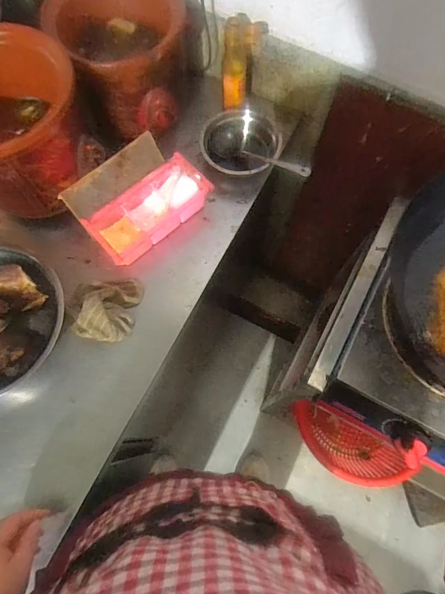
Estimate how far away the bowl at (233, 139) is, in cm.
72.4
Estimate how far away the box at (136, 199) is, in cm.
65.9
